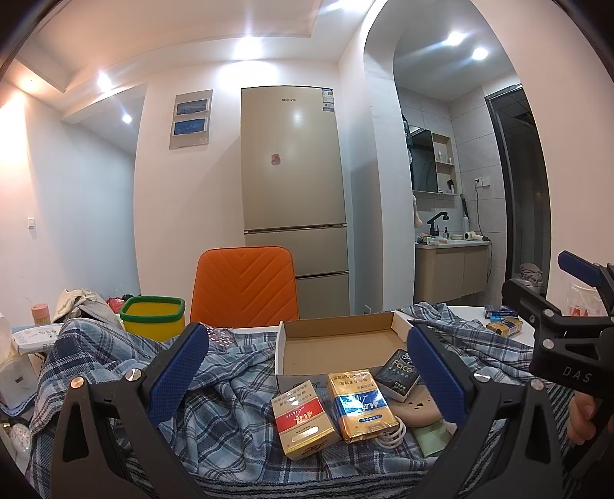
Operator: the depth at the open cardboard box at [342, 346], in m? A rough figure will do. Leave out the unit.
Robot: 0.41
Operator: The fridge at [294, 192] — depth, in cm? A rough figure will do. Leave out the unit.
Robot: 112
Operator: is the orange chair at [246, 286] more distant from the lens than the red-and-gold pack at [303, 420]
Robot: Yes
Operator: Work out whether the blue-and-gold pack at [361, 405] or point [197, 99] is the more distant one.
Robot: point [197, 99]
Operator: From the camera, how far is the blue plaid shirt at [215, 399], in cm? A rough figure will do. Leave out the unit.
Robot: 25
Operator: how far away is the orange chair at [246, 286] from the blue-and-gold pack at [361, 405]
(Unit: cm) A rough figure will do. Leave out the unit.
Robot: 59
